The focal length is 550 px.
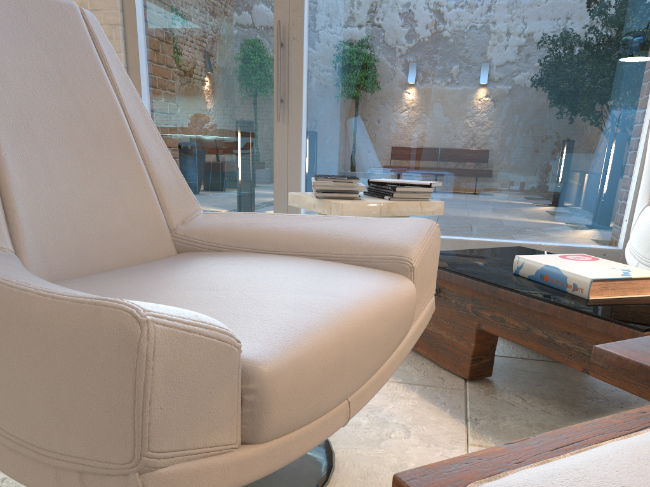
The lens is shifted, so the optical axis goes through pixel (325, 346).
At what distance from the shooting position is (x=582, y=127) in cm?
293

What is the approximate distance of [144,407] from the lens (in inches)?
23.3

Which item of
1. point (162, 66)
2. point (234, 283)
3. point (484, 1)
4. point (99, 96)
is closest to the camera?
point (234, 283)

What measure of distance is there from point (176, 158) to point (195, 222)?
2.28 m

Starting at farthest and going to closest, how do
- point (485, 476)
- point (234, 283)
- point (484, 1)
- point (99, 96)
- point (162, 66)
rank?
1. point (162, 66)
2. point (484, 1)
3. point (99, 96)
4. point (234, 283)
5. point (485, 476)

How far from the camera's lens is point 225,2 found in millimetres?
3130

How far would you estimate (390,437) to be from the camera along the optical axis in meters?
1.41

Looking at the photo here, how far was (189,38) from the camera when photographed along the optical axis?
3.24 meters

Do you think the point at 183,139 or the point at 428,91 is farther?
the point at 183,139

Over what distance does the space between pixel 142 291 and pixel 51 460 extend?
427mm

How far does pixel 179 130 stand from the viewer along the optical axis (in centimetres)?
342

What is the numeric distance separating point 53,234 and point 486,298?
1.16 meters

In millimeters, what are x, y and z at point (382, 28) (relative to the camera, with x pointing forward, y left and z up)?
(2996, -311, 1725)

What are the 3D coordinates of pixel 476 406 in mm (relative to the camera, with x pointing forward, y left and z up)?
(1600, -438, -173)

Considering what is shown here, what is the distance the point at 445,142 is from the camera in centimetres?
311

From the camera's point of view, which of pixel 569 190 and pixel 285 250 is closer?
pixel 285 250

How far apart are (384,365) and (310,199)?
1321 mm

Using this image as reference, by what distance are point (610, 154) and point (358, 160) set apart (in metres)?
1.36

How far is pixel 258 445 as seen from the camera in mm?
804

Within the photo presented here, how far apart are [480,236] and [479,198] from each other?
21cm

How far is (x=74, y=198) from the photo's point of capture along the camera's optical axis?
1.22m

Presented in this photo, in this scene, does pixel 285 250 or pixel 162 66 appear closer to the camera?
pixel 285 250

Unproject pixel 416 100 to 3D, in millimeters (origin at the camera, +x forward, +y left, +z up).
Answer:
(3072, -506, 1367)
